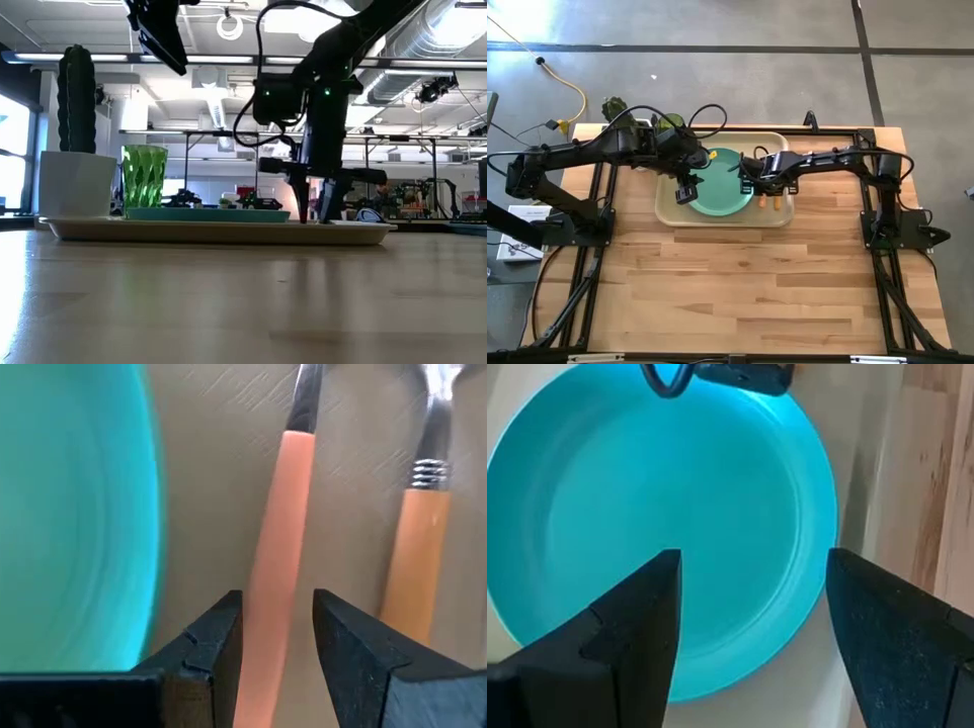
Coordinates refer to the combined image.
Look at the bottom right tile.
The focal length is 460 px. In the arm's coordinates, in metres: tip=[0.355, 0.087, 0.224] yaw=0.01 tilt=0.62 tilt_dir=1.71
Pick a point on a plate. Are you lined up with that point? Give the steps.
Plate: pixel (658, 516)
Spot straight below the gripper: (764, 602)
Gap right in the image ≈ -0.077 m
Gap up in the image ≈ 0.063 m
Image right, in the arm's axes = (cos(yaw), sin(yaw)) = (cos(0.01), sin(0.01)) = (1.000, 0.010)
Image up, in the arm's axes = (-sin(yaw), cos(yaw)) = (-0.010, 1.000)
Move = gap right * image right + gap up * image up = -0.077 * (1.000, 0.010) + 0.063 * (-0.010, 1.000) = (-0.078, 0.062) m
New position = tip + move = (0.355, 0.087) + (-0.078, 0.062) = (0.277, 0.149) m
Distance to move = sqrt((-0.078)^2 + 0.062^2) = 0.100 m
Lined up (within 0.02 m)? 0.100 >= 0.02, so no
